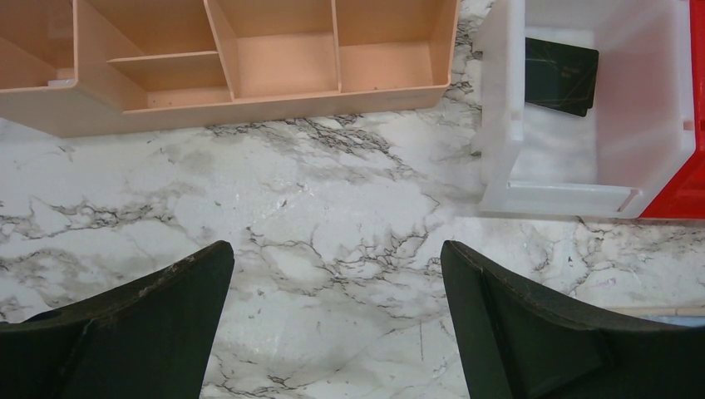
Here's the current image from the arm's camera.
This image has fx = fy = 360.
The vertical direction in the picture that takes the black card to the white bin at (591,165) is down.
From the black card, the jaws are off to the left as seen in the photo.
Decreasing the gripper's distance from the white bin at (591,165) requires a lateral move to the right.
